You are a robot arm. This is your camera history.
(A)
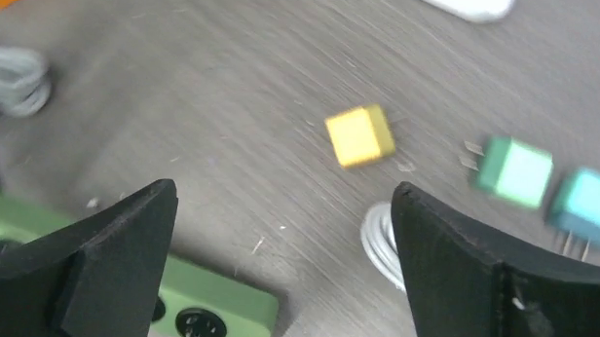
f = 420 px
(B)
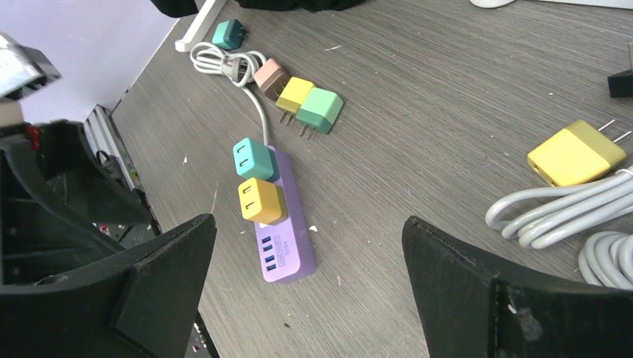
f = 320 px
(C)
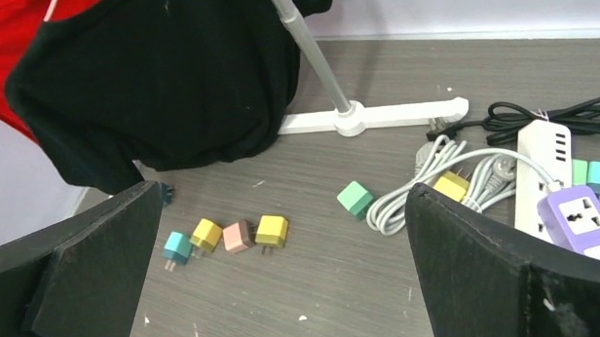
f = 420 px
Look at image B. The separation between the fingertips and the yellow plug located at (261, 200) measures 17.6 cm.
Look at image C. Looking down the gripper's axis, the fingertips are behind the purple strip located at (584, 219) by 13.2 cm.
